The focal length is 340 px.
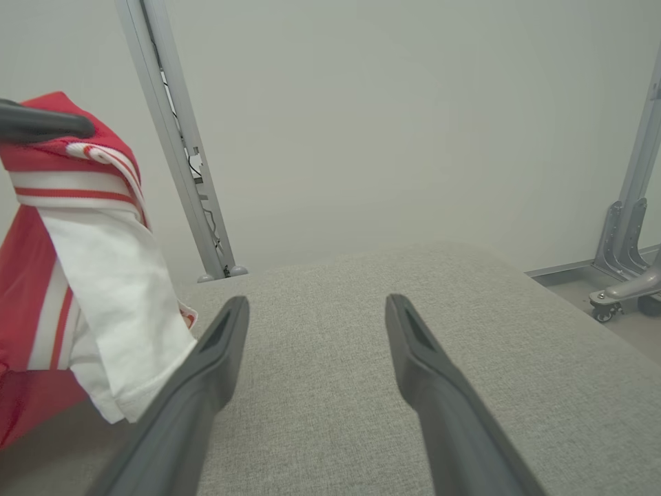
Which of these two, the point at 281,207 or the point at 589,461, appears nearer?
the point at 589,461

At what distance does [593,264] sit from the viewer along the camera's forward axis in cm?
90.0

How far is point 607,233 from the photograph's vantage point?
846 mm

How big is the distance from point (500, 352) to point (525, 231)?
0.647m

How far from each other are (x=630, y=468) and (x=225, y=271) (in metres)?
0.685

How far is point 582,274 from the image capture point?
91.6 centimetres

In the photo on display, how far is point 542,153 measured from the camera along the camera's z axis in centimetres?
74.4

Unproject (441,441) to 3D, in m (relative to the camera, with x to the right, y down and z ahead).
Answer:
(0.022, 0.038, 0.067)

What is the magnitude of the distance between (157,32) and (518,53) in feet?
2.152

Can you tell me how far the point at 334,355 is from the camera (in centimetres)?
28.3

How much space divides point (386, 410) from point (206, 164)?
563 millimetres

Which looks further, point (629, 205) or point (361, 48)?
point (629, 205)

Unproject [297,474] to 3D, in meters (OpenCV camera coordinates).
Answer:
(-0.019, 0.134, 0.198)

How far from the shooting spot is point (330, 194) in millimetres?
707

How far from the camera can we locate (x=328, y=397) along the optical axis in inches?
9.68

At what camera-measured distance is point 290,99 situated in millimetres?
619

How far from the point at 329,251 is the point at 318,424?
21.52 inches

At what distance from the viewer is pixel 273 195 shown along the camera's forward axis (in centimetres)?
68.9

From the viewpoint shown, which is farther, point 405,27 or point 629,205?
point 629,205

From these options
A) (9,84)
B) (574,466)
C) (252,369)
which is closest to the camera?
(574,466)

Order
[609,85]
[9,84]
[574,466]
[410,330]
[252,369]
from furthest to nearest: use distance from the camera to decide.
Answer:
[609,85], [9,84], [252,369], [574,466], [410,330]

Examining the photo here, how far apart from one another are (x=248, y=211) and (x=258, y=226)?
39 mm

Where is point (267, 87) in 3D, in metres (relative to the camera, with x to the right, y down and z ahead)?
(-0.115, -0.290, 0.605)
